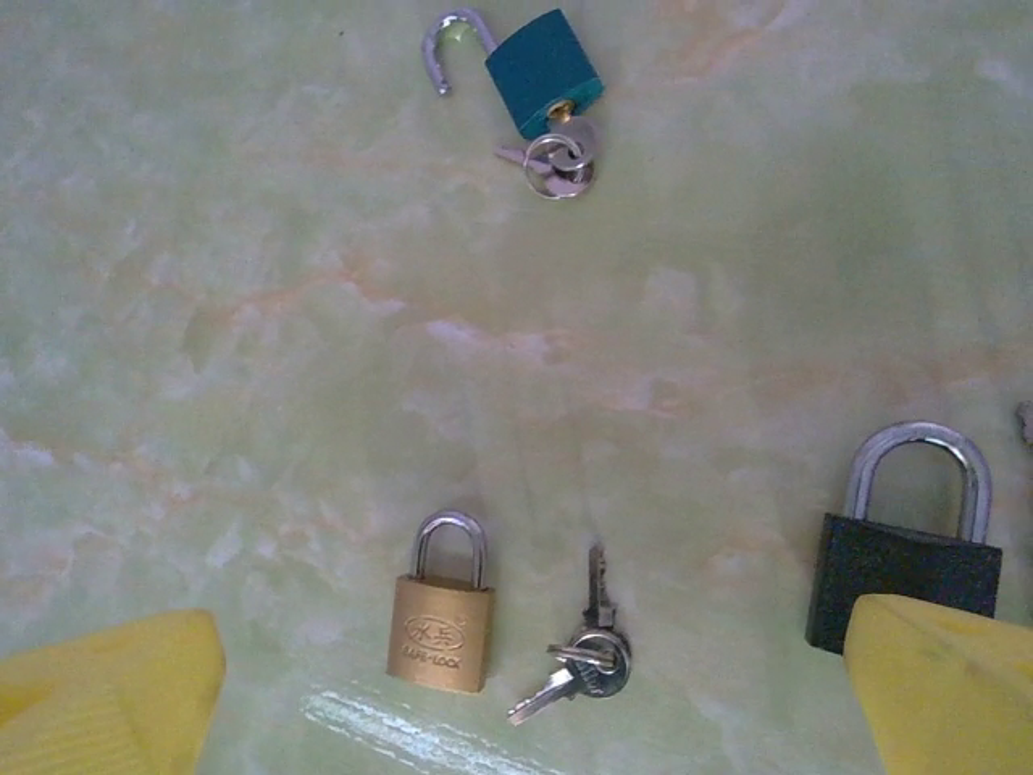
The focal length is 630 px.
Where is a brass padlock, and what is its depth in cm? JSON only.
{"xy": [439, 646], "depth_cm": 15.3}
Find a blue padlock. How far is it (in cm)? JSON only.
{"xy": [543, 73], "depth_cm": 16.2}
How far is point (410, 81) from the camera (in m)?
0.186
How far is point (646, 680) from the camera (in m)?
0.147
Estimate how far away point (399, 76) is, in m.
0.187
